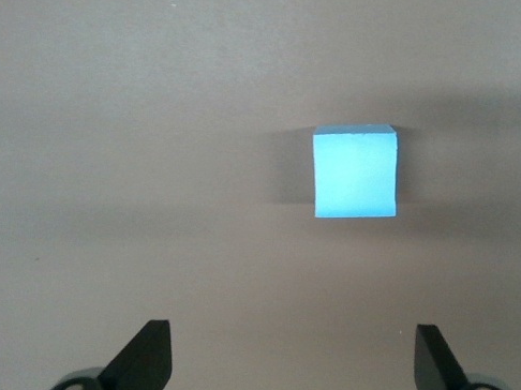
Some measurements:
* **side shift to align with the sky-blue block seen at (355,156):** Right by 3.5 centimeters.
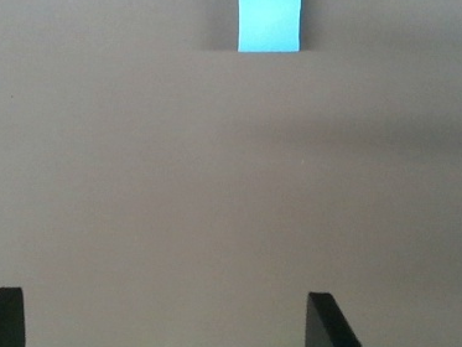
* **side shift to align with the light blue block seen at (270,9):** Right by 8.1 centimeters.
